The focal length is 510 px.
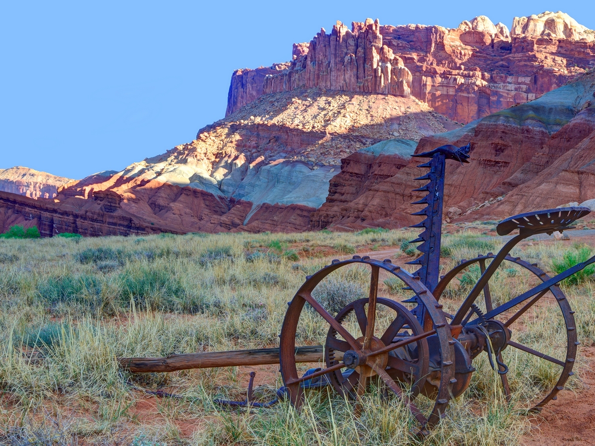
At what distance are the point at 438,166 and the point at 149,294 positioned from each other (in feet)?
16.8

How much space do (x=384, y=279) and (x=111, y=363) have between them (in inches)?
259

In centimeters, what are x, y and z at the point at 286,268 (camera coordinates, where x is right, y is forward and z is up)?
(-23, 1077, -96)

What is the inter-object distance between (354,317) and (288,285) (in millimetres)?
2577

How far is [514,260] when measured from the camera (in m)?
4.18

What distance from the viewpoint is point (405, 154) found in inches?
2237

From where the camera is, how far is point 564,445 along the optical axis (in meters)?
3.26

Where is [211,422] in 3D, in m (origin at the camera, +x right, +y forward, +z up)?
(-0.58, 3.44, -1.33)

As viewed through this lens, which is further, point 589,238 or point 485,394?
point 589,238

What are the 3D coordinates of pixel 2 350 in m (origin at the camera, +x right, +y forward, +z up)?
(-2.63, 4.63, -1.14)

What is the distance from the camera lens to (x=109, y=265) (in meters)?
11.1

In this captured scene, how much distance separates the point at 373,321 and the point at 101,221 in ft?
204

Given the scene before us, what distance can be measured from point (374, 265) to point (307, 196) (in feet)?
211

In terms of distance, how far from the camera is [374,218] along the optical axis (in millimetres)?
48748

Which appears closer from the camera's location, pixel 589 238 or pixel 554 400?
pixel 554 400

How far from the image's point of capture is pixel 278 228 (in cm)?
5860

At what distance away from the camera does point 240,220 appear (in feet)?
220

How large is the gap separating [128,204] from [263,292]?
64963mm

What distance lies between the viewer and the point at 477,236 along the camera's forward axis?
19903 mm

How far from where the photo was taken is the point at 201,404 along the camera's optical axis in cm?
401

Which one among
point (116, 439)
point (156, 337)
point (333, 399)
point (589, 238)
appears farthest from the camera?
point (589, 238)

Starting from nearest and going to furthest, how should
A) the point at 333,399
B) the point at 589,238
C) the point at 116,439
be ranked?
the point at 116,439
the point at 333,399
the point at 589,238

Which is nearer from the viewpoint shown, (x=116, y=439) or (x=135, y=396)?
(x=116, y=439)
